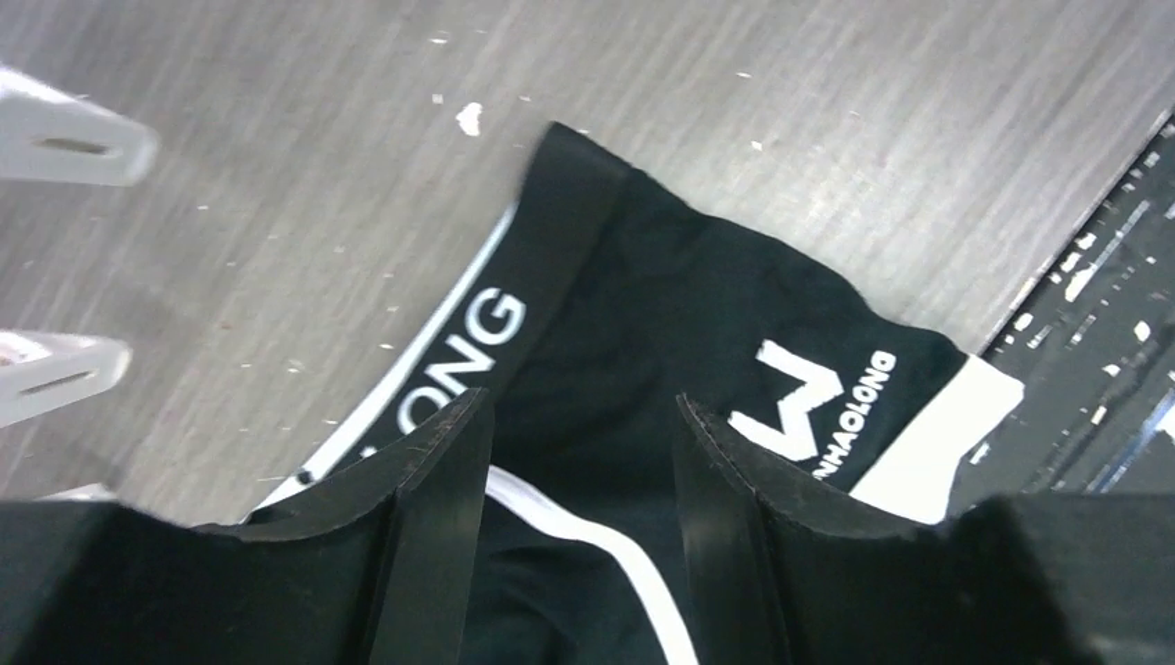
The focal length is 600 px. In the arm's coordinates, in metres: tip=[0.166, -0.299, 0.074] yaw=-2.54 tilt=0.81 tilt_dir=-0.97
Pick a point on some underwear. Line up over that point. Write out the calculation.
Underwear: pixel (625, 304)
Spot straight below the gripper: (579, 378)
Offset right in the image: about 0.015 m
Offset up in the image: about 0.026 m
Image right, in the arm's axes = (cos(yaw), sin(yaw)) = (cos(-2.54), sin(-2.54)) = (-0.824, -0.566)
Image up, in the arm's axes = (-sin(yaw), cos(yaw)) = (0.566, -0.824)
Move = offset right * image right + offset up * image up = 0.015 * (-0.824, -0.566) + 0.026 * (0.566, -0.824) = (0.002, -0.030) m
Goal = tip + move = (0.166, -0.299) + (0.002, -0.030) = (0.168, -0.329) m
Distance to move = sqrt(0.002^2 + (-0.030)^2) = 0.030 m
Lined up before the move (within 0.02 m)? 0.030 >= 0.02, so no
